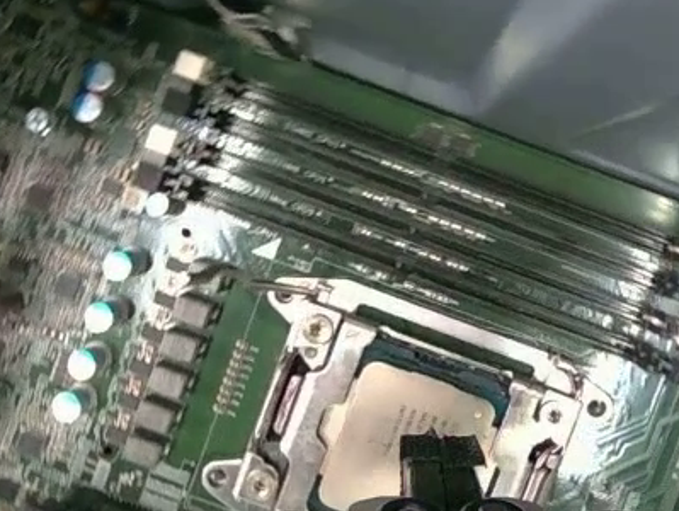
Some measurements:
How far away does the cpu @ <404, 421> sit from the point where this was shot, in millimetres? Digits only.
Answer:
188
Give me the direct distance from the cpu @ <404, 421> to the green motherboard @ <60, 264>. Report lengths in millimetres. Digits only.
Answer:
108
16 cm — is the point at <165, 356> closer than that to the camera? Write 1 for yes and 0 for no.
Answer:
0
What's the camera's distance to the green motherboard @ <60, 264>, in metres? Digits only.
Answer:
0.202
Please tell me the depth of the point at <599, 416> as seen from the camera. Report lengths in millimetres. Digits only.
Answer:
192
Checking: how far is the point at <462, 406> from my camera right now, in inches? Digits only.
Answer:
7.4
